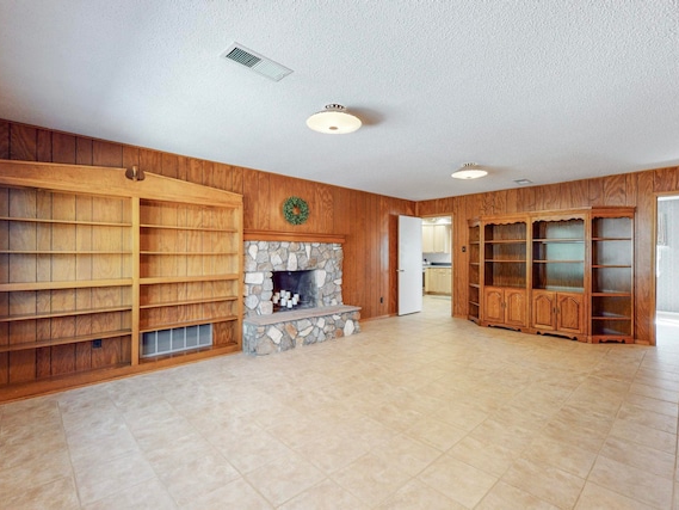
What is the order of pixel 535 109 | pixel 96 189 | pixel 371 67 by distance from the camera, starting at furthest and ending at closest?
pixel 96 189 → pixel 535 109 → pixel 371 67

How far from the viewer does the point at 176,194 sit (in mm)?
3907

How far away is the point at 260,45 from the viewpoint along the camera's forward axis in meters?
1.97

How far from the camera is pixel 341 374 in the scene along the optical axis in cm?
357

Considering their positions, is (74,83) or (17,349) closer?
(74,83)

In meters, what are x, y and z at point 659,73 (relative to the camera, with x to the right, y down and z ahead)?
(2.09, -1.19, 2.14)

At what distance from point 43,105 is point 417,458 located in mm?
3890

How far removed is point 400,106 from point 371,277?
4122 millimetres

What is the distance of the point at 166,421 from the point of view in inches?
103

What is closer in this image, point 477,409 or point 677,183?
point 477,409

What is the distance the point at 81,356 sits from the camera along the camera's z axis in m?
3.56

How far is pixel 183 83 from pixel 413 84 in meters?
1.64

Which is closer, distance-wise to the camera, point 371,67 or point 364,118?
point 371,67

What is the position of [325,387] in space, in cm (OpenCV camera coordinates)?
(-13, 127, 322)

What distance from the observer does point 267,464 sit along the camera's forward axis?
2.06m

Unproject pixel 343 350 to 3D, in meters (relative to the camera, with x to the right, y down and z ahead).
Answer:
(0.05, 1.27, 4.47)

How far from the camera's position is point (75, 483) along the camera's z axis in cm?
192

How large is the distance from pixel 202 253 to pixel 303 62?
2.83 m

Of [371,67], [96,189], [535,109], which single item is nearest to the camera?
[371,67]

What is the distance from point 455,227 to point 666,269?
448 cm

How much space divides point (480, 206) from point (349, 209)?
2601 millimetres

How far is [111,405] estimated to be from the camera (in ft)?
9.51

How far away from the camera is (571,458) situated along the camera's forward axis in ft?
6.77
